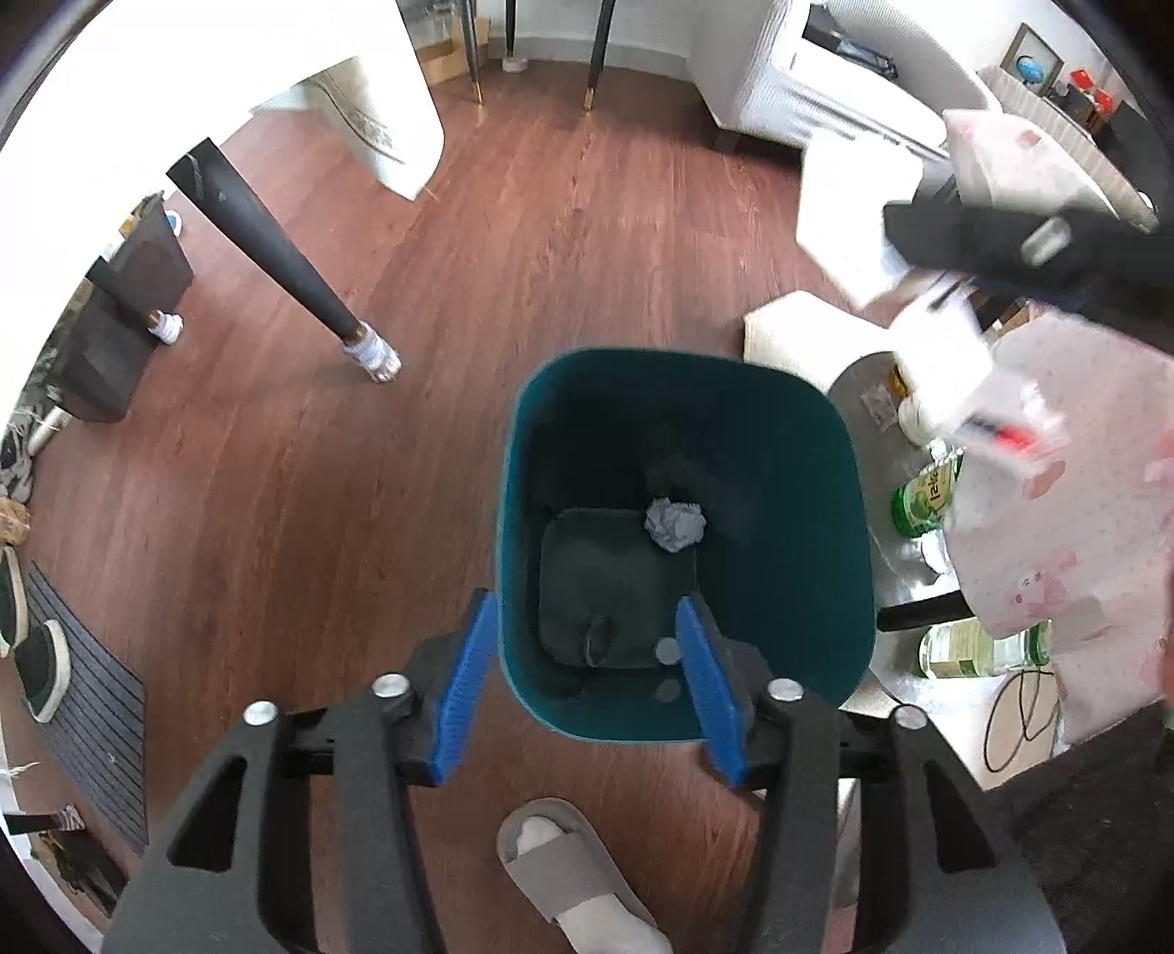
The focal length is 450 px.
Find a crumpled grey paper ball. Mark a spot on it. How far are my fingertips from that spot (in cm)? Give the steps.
Where the fingertips would meet: pixel (582, 604), depth: about 13.1 cm
Crumpled grey paper ball: pixel (674, 523), depth: about 48.2 cm
Ahead = object depth - fingertip depth = 48.2 - 13.1 = 35.1 cm
Right of the fingertips: about 9.9 cm
Down from the fingertips: about 0.5 cm
Total distance = sqrt(ahead^2 + right^2 + down^2) = sqrt(35.1^2 + 9.9^2 + 0.5^2) = 36.5 cm
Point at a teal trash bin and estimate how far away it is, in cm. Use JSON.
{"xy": [682, 388], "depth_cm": 30.3}
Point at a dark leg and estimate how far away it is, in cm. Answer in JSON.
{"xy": [293, 271], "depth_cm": 33.0}
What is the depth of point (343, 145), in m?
0.769
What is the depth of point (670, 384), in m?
0.299
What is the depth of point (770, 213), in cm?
76.8
